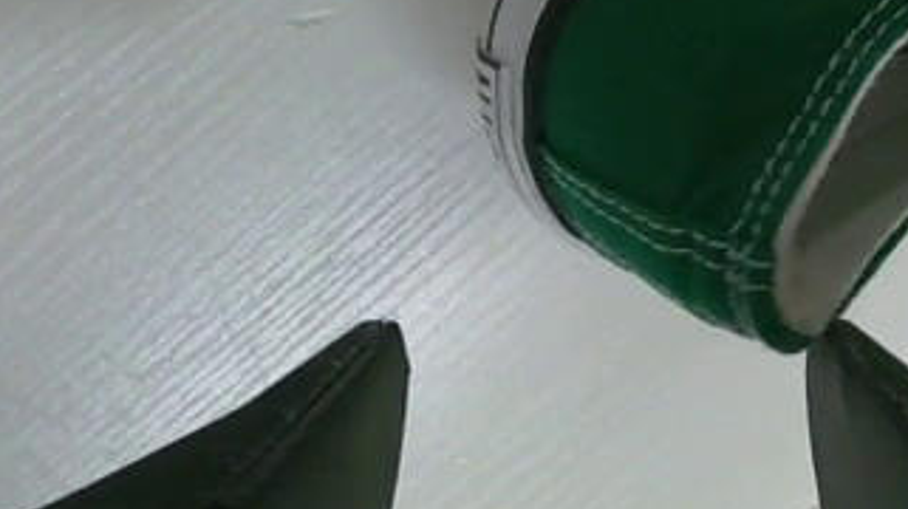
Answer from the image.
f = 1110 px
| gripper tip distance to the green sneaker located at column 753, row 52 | 1.8 in |
